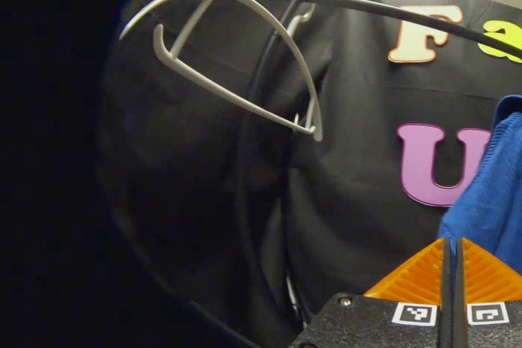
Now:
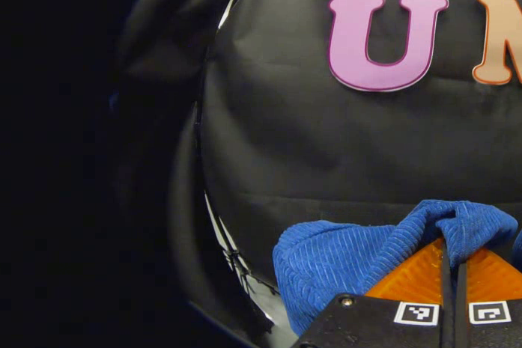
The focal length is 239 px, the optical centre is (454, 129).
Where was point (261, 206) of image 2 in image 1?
[344, 284]
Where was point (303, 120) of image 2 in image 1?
[385, 226]
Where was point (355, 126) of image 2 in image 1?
[426, 232]
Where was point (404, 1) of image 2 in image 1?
[459, 135]
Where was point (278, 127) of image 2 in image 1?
[364, 230]
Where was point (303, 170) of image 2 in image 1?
[385, 261]
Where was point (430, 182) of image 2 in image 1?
hidden
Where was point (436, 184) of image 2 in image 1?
hidden
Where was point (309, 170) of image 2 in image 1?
[390, 261]
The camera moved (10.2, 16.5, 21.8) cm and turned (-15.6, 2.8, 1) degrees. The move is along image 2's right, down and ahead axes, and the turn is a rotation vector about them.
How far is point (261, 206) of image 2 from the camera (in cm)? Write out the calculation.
In image 1: (344, 284)
Lens distortion: too large to triangulate
Depth ≈ 38.2 cm
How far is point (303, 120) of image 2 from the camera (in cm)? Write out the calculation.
In image 1: (385, 226)
Lens distortion: too large to triangulate
Depth ≈ 44.5 cm
